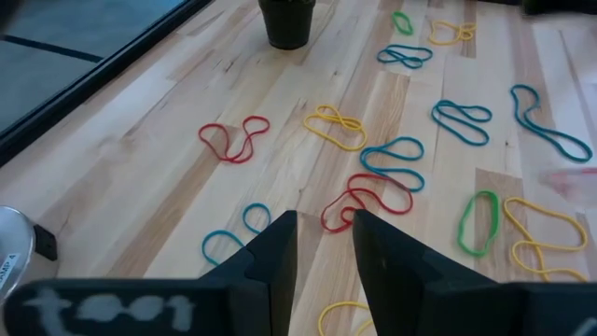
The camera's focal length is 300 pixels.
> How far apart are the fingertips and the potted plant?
40.3 centimeters
